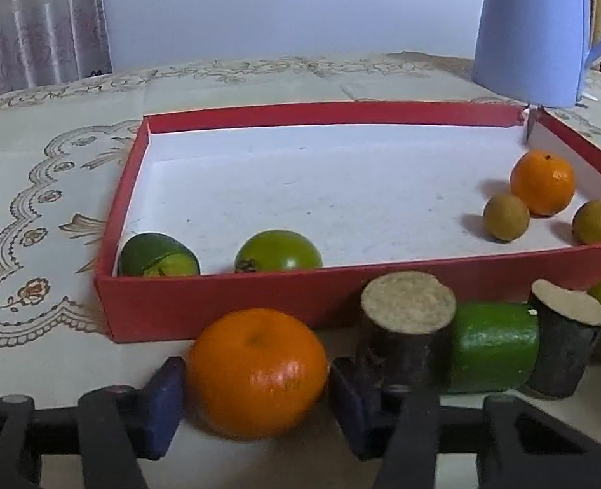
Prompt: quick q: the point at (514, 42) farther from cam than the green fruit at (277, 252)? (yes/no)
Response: yes

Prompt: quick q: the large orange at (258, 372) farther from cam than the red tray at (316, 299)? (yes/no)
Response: no

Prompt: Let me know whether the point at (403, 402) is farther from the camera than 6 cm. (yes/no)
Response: yes

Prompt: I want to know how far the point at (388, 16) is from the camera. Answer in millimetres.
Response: 1064 mm or so.

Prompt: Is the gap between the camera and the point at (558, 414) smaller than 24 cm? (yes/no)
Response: yes

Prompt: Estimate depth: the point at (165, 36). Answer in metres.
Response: It's about 1.150 m away.

